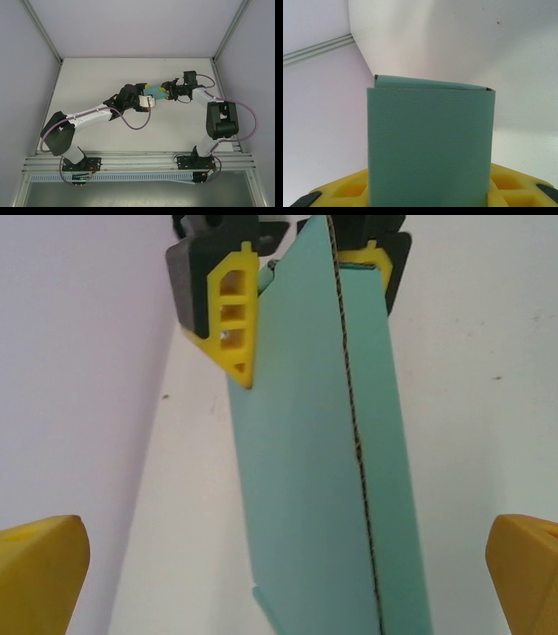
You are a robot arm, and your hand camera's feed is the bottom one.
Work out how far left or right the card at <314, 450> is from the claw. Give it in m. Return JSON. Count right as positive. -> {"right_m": 0.008}
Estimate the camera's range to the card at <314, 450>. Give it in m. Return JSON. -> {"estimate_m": 0.115}
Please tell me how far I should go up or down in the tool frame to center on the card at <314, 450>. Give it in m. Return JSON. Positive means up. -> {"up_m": 0.006}
